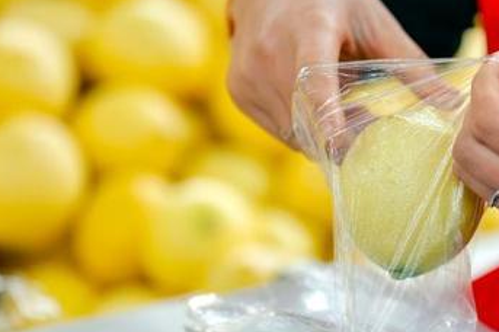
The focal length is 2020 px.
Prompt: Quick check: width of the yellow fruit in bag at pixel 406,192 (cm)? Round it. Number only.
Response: 6

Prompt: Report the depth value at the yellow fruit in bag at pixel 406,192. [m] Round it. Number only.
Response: 0.99

